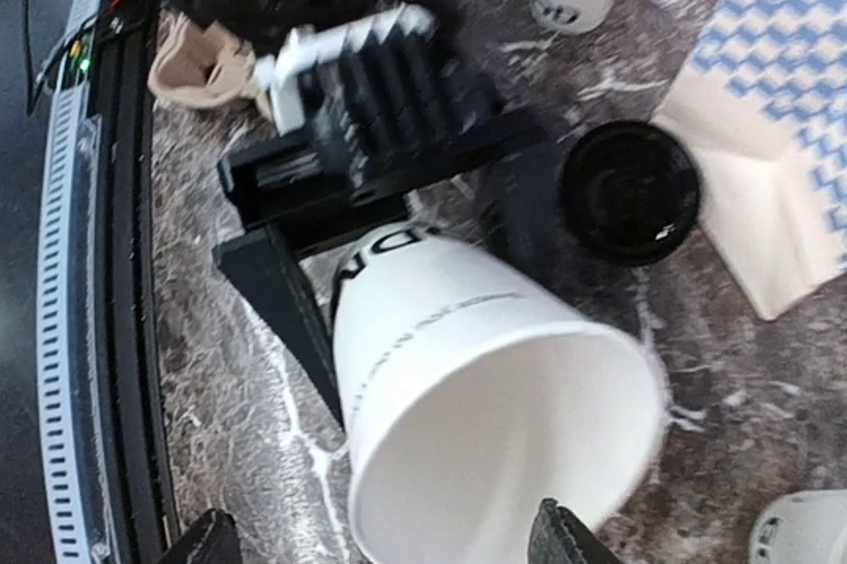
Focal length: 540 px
From the camera's view, is my hand to the right of the white cup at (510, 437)? Answer in JSON.
=> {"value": false}
Which way does the round black lid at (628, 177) need to move relative to the camera to reach the white cup, farther or closer? Answer in JSON.
=> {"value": "closer"}
camera fixed. does the round black lid move left or right to get centred horizontally? Answer in JSON.
=> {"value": "left"}
Against the round black lid, is the white cup down or up in the picture? Answer in JSON.
=> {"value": "down"}
